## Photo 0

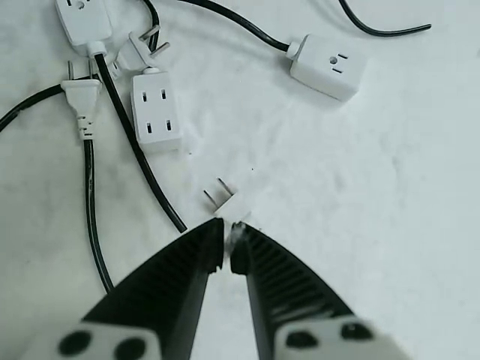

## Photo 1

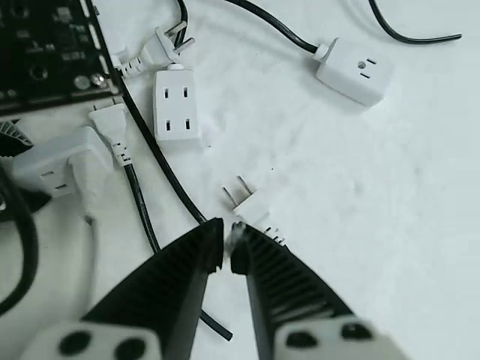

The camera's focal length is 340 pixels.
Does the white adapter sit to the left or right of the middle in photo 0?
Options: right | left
right
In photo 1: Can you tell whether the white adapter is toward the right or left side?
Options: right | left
left
